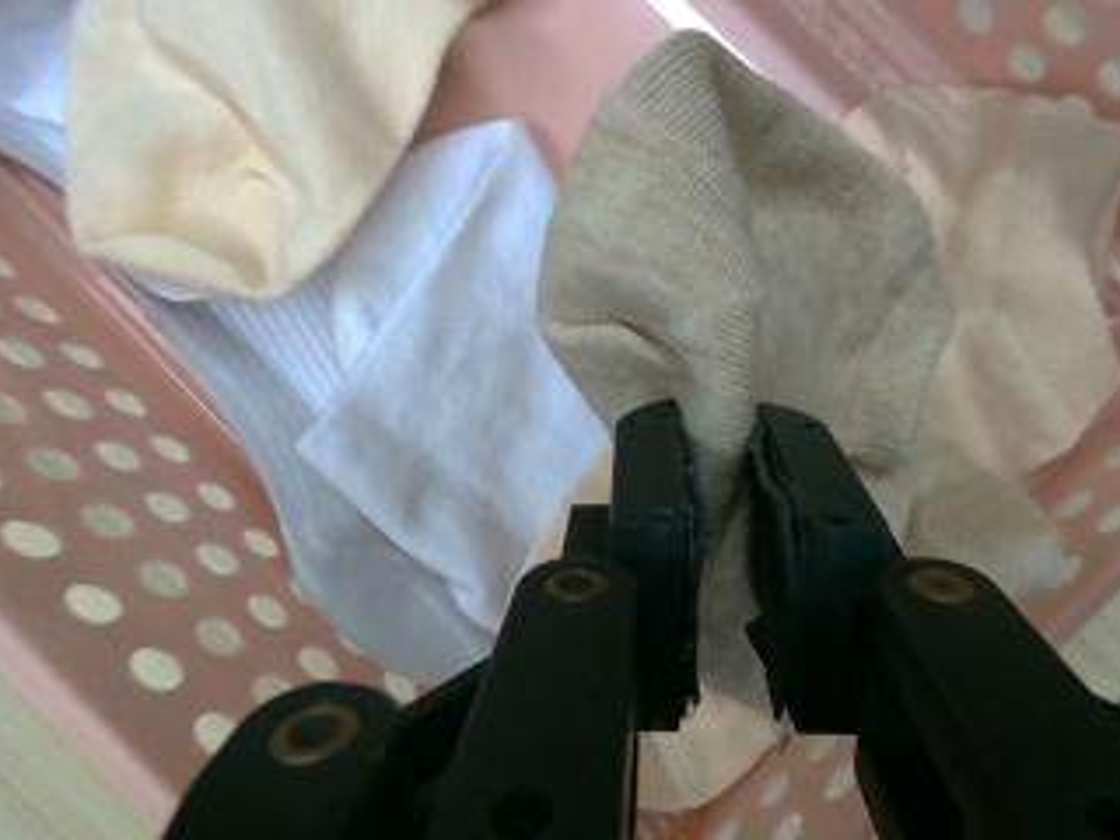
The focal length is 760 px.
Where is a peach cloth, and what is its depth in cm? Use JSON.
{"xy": [229, 131], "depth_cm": 16.2}
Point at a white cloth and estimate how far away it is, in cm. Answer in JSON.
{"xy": [418, 400], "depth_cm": 16.3}
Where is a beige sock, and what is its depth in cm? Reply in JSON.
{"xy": [743, 264], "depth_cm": 10.5}
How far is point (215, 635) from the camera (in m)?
0.14
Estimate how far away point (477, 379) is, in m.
0.17
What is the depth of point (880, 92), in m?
0.18
